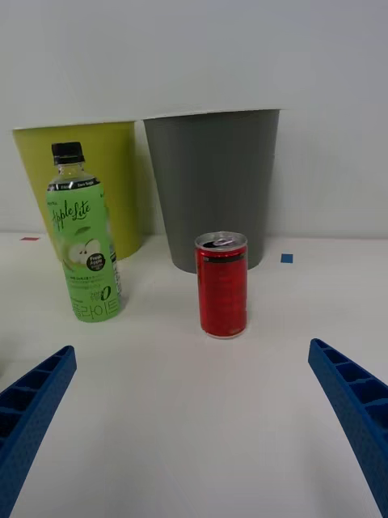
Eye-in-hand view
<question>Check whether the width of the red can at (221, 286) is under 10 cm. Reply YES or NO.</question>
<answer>YES</answer>
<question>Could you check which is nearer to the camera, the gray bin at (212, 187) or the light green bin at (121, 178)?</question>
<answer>The gray bin</answer>
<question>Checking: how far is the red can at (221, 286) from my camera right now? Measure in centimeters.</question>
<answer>~31.6 cm</answer>
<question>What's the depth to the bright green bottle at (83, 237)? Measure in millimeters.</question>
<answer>~346 mm</answer>
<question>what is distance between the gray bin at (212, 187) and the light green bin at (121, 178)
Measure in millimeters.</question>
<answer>~179 mm</answer>
